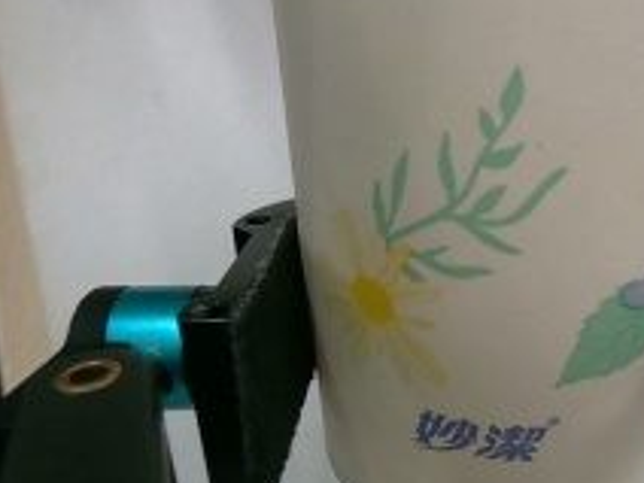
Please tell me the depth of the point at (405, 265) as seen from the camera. It's roughly 7.0 centimetres from the lens.
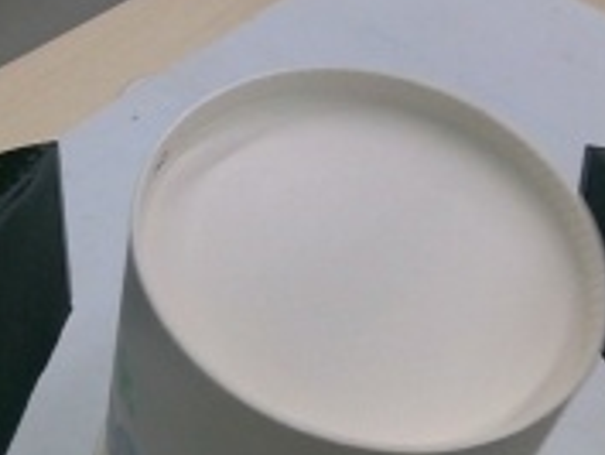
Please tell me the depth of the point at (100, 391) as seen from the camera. It's roughly 25.4 centimetres from the lens.
